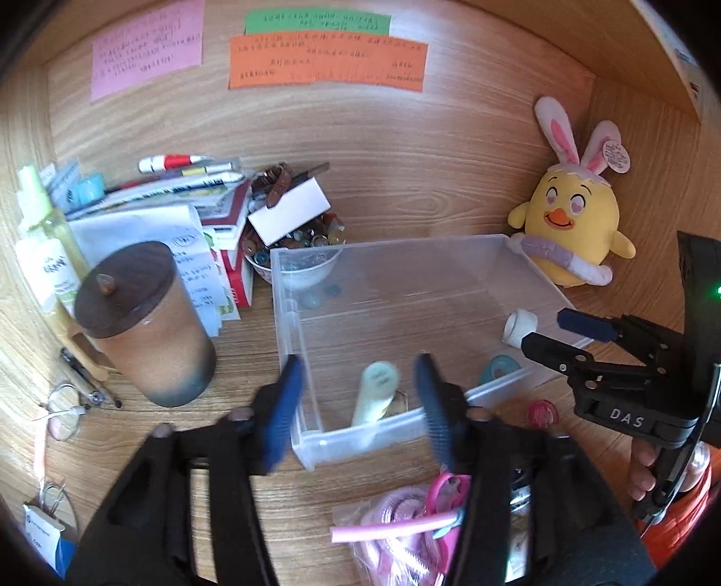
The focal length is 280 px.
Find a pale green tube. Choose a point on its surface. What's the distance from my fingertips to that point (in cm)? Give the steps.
Where the fingertips would meet: pixel (359, 363), depth ≈ 13.1 cm
Pale green tube: pixel (376, 395), depth ≈ 11.2 cm
Forward = object depth − fingertip depth = 11.2 − 13.1 = -1.9 cm
Right of the fingertips ≈ 0.7 cm
Down from the fingertips ≈ 0.9 cm
Total distance = √(forward² + right² + down²) = √((-1.9)² + 0.7² + 0.9²) = 2.2 cm
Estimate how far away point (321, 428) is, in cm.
18.8
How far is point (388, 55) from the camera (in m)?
0.212
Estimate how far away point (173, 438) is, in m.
0.063
